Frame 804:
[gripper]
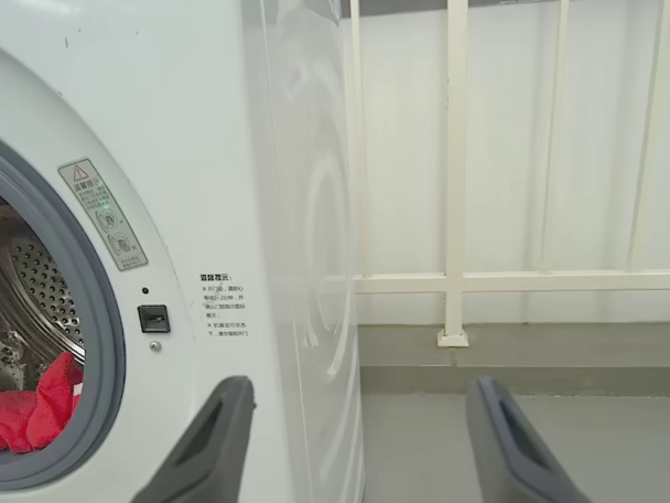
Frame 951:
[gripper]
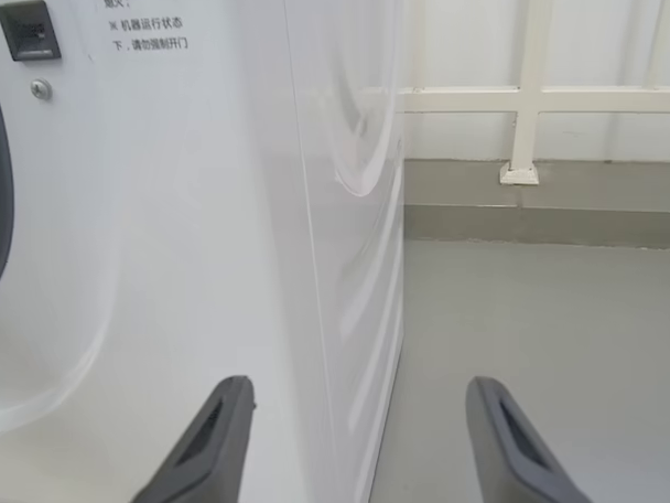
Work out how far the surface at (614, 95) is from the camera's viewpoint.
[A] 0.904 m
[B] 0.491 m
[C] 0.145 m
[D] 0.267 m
A
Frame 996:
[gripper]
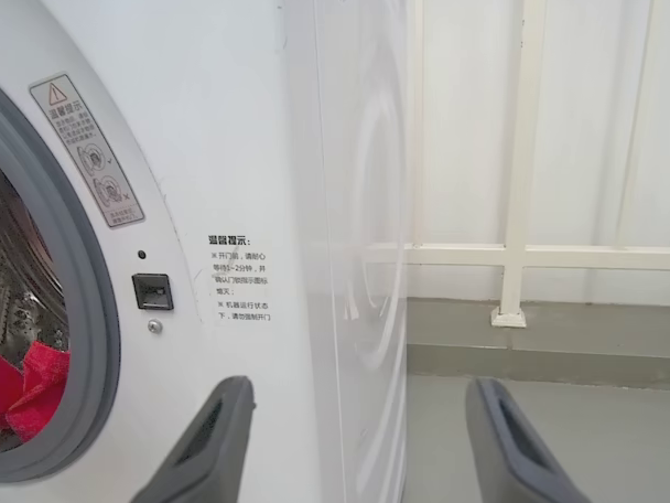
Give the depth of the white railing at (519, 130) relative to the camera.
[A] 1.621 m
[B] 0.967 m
B
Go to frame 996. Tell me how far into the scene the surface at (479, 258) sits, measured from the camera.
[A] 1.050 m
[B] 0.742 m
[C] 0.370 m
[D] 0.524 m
A
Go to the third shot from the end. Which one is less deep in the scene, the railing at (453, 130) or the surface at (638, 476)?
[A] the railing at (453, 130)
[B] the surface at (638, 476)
B
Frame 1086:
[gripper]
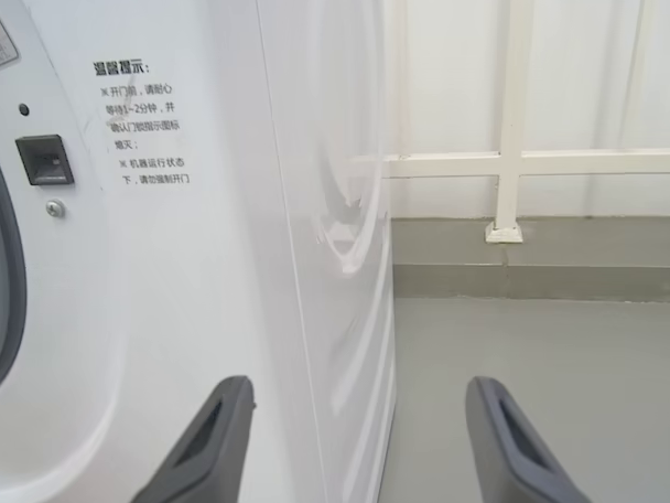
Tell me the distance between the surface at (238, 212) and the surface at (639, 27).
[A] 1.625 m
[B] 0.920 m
B
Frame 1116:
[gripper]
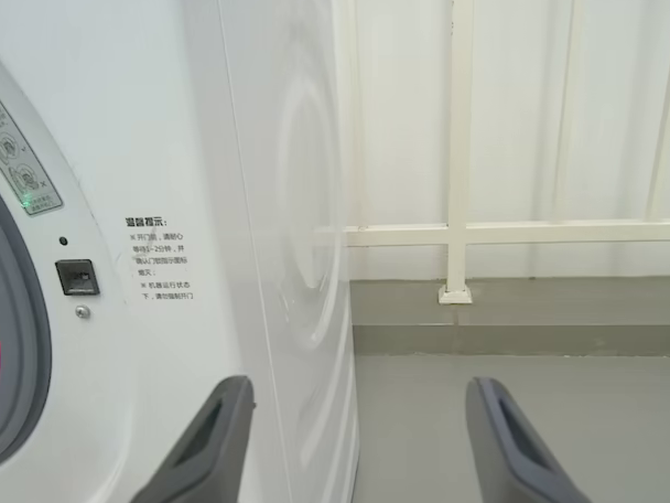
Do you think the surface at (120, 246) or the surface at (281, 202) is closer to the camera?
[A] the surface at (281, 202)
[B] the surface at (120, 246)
B
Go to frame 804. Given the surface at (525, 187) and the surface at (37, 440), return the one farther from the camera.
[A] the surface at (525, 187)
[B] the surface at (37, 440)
A
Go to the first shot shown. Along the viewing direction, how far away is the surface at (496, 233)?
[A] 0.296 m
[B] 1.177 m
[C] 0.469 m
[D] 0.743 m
B
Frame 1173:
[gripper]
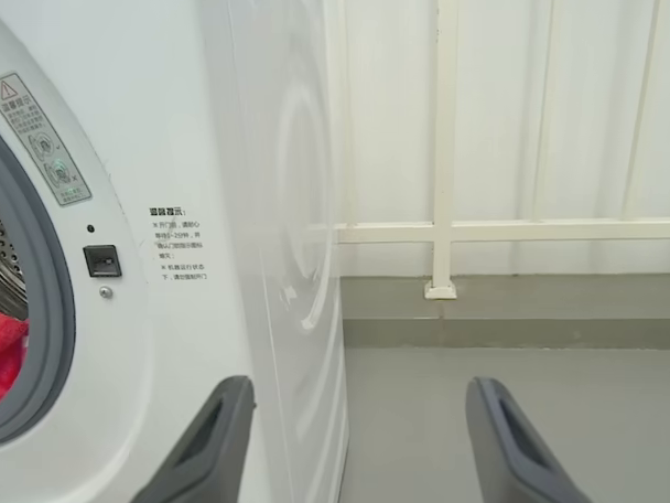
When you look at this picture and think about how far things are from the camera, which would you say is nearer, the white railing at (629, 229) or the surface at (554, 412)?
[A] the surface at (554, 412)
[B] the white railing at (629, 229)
A
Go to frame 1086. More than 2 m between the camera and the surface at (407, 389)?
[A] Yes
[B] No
B
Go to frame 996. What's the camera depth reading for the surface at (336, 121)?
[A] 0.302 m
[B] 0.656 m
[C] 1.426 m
A
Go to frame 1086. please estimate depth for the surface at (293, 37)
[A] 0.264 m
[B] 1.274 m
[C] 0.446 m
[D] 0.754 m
A
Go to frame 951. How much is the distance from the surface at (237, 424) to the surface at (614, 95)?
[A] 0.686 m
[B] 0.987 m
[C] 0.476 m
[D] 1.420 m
B
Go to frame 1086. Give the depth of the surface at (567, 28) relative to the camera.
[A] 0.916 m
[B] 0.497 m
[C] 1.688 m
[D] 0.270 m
A
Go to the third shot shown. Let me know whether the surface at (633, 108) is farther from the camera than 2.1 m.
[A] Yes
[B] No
B
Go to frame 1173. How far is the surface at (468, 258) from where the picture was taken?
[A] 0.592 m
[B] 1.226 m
B
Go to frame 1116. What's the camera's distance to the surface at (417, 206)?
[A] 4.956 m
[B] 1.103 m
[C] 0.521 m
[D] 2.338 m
B
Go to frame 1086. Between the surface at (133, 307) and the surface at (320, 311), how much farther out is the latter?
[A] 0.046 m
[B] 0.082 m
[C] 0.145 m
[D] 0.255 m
B
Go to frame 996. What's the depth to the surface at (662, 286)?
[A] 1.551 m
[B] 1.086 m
B
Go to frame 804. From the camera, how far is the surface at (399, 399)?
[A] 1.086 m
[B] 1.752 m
A
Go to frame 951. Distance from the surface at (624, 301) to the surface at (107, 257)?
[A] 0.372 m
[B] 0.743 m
B
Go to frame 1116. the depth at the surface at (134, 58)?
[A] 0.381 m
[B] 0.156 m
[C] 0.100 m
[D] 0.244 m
D
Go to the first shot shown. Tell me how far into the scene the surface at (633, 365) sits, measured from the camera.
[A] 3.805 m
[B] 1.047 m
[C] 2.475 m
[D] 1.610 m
B
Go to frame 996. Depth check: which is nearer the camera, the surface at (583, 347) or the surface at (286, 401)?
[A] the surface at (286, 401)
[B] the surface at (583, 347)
A
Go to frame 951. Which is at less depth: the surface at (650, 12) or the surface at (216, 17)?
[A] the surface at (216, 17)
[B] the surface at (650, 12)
A
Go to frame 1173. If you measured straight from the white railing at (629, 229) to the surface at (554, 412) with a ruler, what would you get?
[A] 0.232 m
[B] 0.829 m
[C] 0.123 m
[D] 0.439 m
D
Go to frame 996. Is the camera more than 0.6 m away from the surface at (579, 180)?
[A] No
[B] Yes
B
